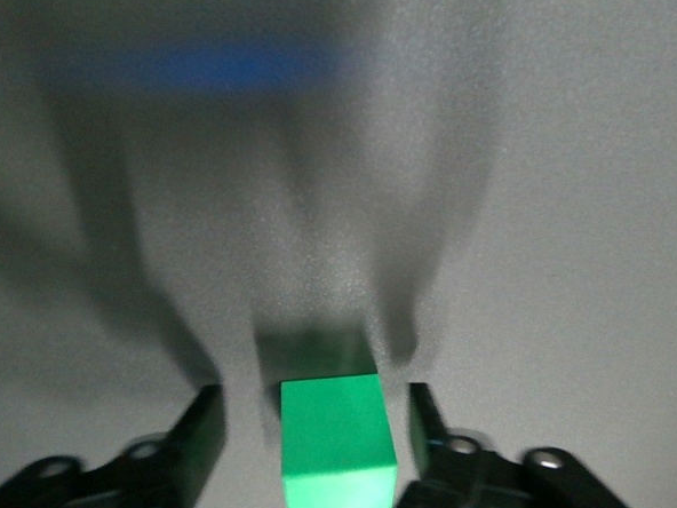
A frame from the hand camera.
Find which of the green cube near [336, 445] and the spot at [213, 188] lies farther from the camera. green cube near [336, 445]
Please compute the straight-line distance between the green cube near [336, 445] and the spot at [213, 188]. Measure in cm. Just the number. 8.4
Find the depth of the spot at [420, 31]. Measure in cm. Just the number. 9.0
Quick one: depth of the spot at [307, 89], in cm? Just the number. 9.5
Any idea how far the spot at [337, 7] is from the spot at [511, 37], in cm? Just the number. 3.7
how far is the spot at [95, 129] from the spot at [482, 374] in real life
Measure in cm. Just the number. 14.2
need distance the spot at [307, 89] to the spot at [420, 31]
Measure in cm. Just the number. 2.6
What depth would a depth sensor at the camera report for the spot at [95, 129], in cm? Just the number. 9.6
